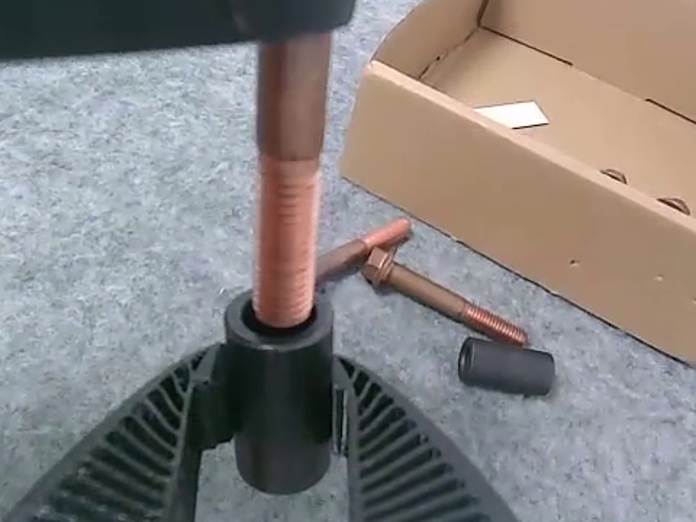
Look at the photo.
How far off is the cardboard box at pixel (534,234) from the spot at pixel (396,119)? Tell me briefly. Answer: Just about 0.079 metres.
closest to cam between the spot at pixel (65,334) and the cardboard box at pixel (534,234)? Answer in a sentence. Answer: It looks like the spot at pixel (65,334) is nearer.
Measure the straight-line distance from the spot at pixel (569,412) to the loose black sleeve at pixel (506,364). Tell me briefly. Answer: 0.036 metres
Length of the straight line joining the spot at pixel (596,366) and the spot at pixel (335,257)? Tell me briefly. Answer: Roughly 0.123 metres.
